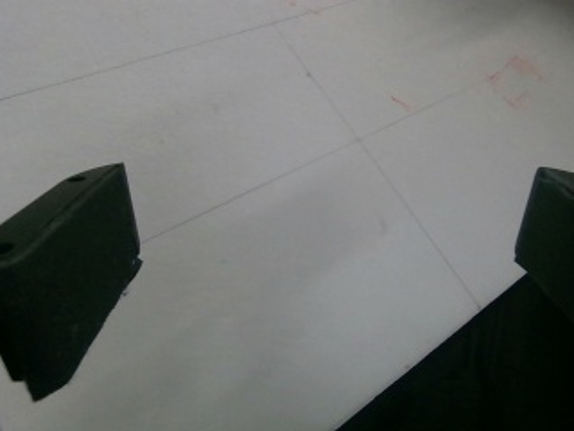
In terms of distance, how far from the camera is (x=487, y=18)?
28.0 centimetres

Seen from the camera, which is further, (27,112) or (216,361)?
(27,112)

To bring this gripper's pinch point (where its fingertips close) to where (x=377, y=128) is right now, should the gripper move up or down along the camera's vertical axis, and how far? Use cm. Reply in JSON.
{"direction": "up", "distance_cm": 4.5}

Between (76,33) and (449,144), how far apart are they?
214 mm

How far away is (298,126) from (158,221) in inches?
3.48

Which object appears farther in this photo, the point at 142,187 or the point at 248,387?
the point at 142,187

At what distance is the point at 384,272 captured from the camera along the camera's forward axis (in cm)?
18.6

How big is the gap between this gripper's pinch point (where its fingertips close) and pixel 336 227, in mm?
86

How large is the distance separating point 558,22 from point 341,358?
314 millimetres

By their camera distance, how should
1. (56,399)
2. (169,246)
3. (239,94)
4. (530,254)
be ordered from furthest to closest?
(239,94), (169,246), (56,399), (530,254)

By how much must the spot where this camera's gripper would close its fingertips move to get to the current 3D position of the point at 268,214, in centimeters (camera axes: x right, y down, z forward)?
(-1.8, 0.4, 7.9)

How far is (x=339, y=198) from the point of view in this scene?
198 millimetres

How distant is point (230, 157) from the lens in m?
0.195

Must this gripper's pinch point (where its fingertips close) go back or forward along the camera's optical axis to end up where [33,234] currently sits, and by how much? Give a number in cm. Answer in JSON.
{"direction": "back", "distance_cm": 4.6}

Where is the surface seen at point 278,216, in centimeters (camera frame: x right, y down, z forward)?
(-0.4, 0.0, 18.7)

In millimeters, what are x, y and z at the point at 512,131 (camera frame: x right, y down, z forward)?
(143, -53, 240)

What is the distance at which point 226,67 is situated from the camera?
217 mm

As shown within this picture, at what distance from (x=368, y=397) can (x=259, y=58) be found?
7.28 inches

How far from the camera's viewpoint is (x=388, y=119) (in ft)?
0.737

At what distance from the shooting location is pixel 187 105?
202 mm

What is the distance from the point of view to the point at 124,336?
0.508 feet

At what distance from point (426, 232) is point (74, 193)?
0.554 ft

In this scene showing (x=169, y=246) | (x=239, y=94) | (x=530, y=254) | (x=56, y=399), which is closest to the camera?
(x=530, y=254)

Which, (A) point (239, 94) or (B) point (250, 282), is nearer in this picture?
(B) point (250, 282)

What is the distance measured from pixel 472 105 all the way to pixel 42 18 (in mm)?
250

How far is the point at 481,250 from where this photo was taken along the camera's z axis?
202 millimetres

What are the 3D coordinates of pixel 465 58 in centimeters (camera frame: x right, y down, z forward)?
(12.1, -10.7, 25.8)
